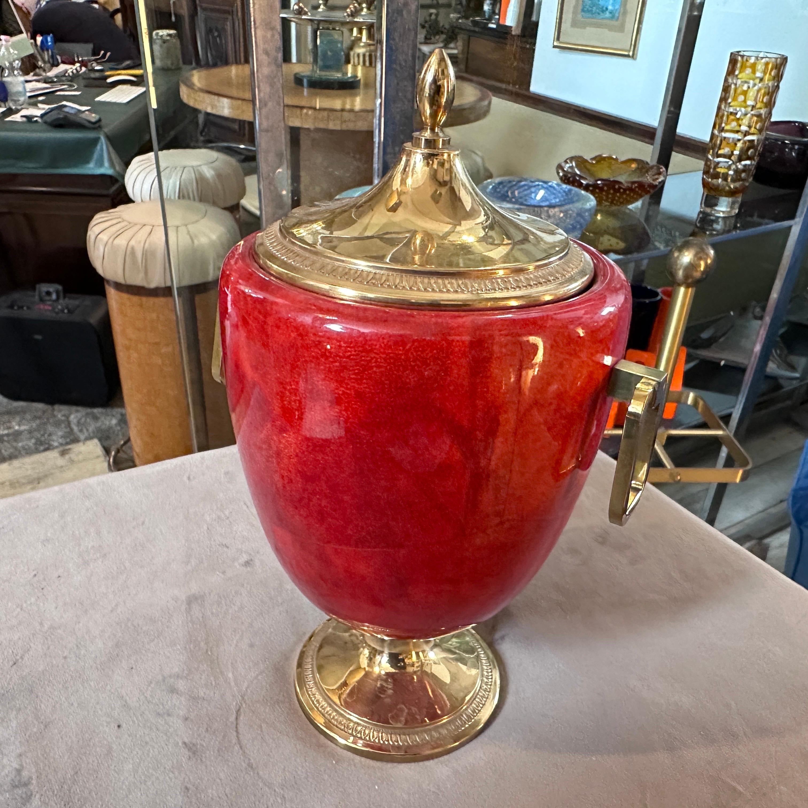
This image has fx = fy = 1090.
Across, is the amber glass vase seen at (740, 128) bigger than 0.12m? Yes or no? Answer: no
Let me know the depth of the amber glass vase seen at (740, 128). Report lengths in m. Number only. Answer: 1.94
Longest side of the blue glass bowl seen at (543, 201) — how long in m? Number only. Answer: 0.18
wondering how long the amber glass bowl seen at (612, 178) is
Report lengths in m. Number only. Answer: 0.19
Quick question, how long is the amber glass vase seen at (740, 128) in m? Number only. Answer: 0.30
